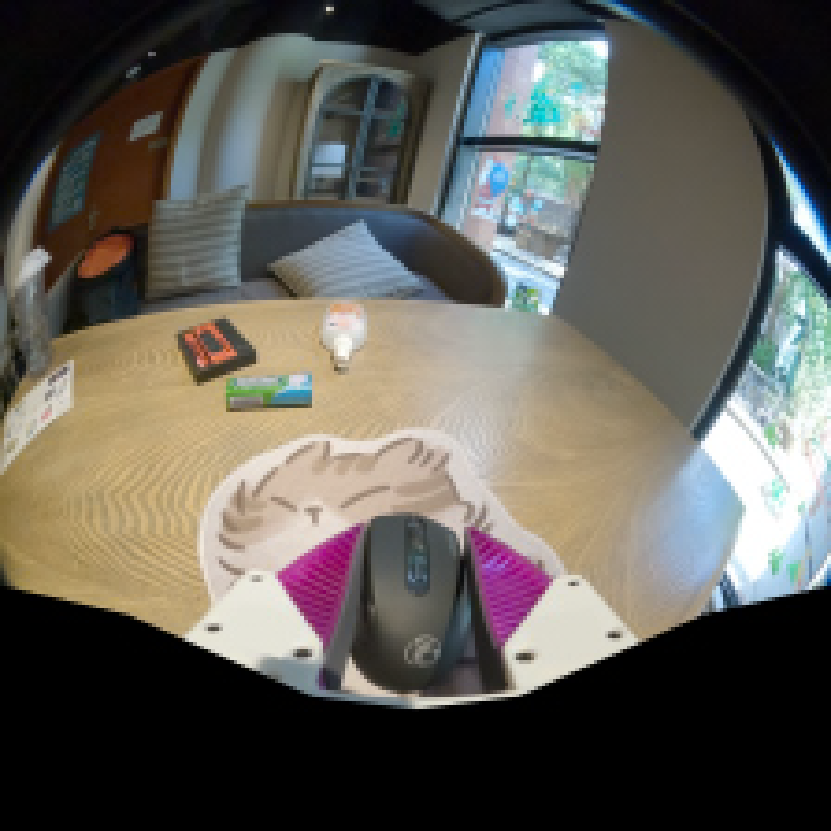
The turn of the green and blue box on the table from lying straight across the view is 18°.
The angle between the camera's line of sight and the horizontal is 39°.
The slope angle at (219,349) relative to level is 1°.
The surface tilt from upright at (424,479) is 89°.
